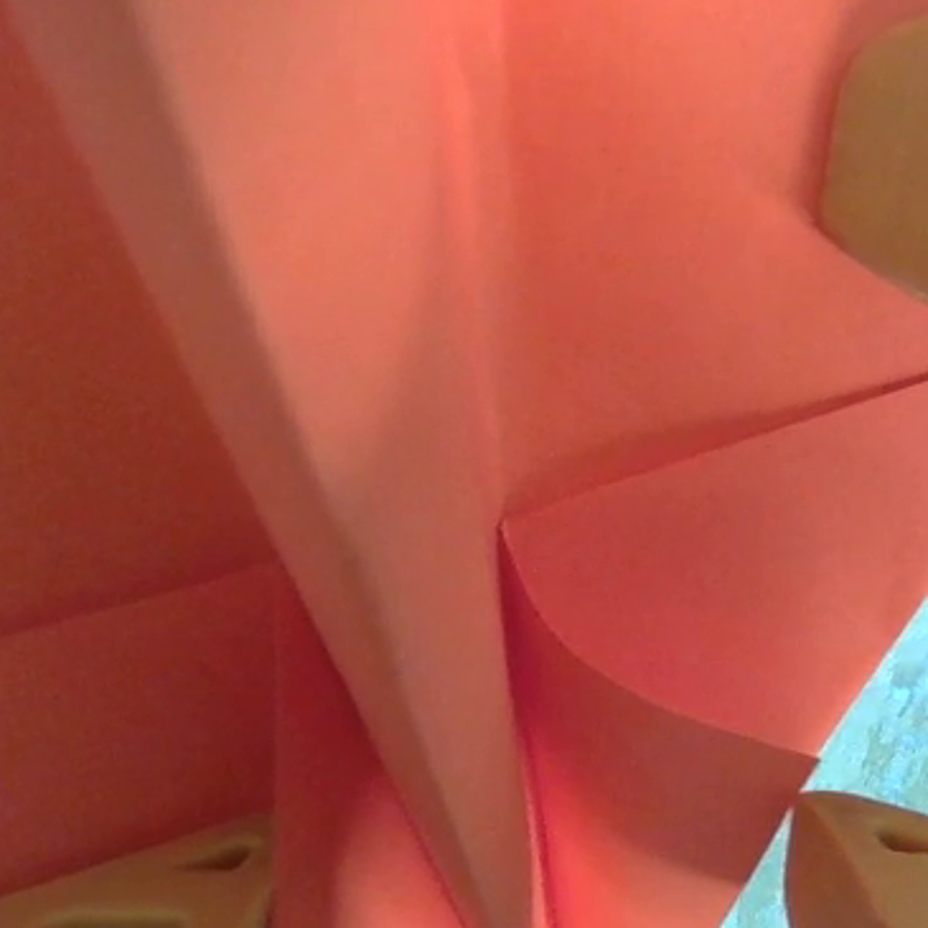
Prompt: how much do we translate the arm in the plane perpendicular to the gripper's axis to target the orange sheet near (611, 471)
Answer in m. Answer in a sentence.
Response: Move 0.005 metres right and 0.033 metres up to align with the orange sheet.

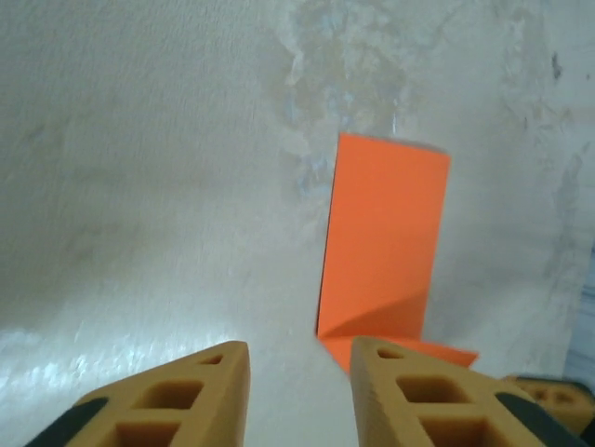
Prompt: how much do we translate the arm in the plane perpendicular to the gripper's axis to target the smooth orange paper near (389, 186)
Answer in m. Answer in a sentence.
Response: Move 0.050 metres right and 0.003 metres up to align with the smooth orange paper.

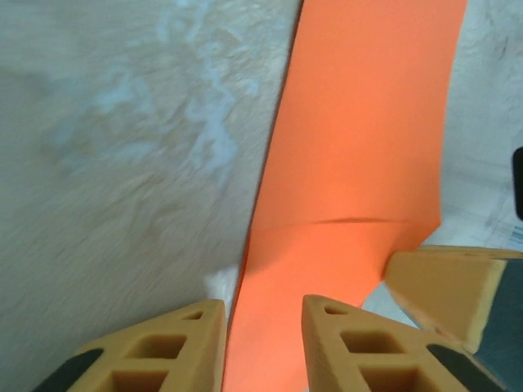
Prompt: how much do we translate the arm in the plane perpendicular to the gripper's axis to target the orange sheet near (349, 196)
Answer in m. Answer in a sentence.
Response: Move 0.035 metres right and 0.015 metres up to align with the orange sheet.

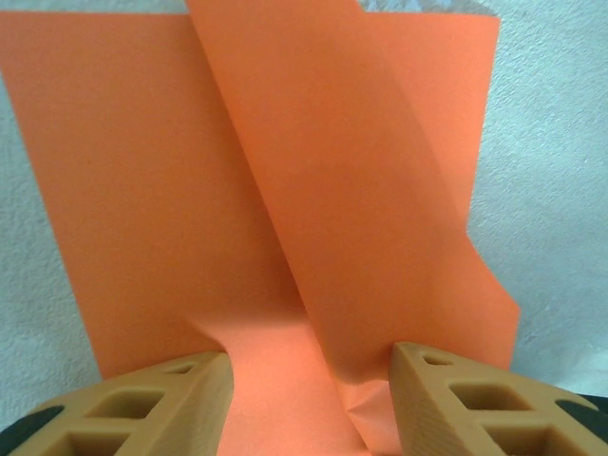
Prompt: how much do we translate the arm in the plane perpendicular to the gripper's axis to target the orange sheet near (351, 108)
Answer in m. Answer in a sentence.
Response: Move 0.010 metres right and 0.060 metres up to align with the orange sheet.

